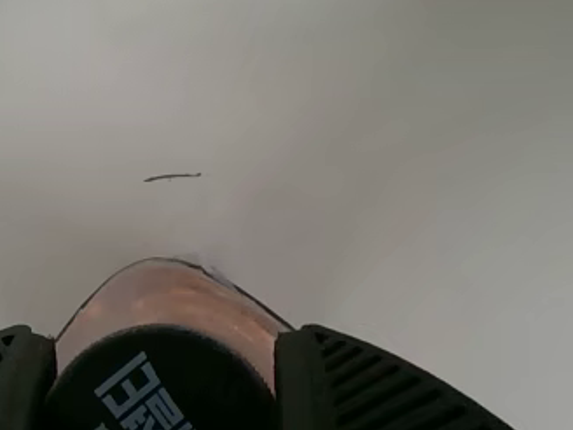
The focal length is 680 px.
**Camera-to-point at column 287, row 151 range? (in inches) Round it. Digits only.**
11

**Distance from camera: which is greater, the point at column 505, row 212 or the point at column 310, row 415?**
point at column 505, row 212

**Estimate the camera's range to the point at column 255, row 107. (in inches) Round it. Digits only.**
11

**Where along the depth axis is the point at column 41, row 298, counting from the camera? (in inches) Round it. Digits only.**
10

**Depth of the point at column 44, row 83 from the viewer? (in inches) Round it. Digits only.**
11

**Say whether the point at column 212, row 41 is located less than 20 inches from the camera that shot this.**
Yes.

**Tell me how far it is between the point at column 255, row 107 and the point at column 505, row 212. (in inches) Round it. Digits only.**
4

